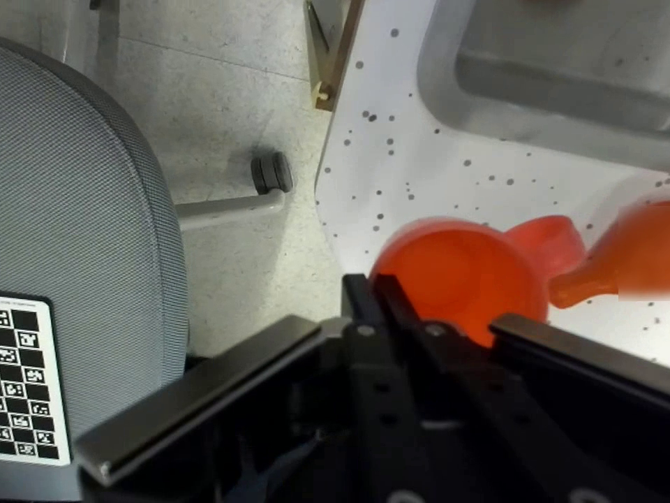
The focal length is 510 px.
**Question:** Determine whether the spot at (555, 345) or the spot at (657, 262) is closer to the camera.
**Answer:** the spot at (555, 345)

**Question:** Determine whether the spot at (183, 87) or the spot at (504, 401) is closer to the camera.
**Answer:** the spot at (504, 401)

**Question:** Determine whether the spot at (396, 283) or the spot at (221, 110) is closer to the camera.
**Answer:** the spot at (396, 283)

**Question:** please estimate depth for the spot at (496, 135)
No need to be exact. Write numbers in words.
**Answer:** twenty-two centimetres

**Question:** How far apart are the spot at (555, 345) and the spot at (183, 87) in real space, point to point? No need to be exact. Write numbers in words.
**Answer:** seventy centimetres

